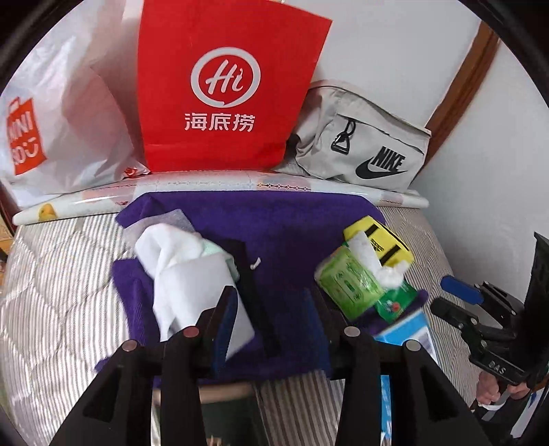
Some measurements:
Query: 100 millimetres — is the black strap at pixel <252, 284> closer than that to the camera?
Result: no
Query: Is the white cloth at pixel <185, 274> more than 340 millimetres from where the picture was taken?
Result: no
Query: I want to know how far the purple towel at pixel <274, 219> is from the camera.
Result: ~289 millimetres
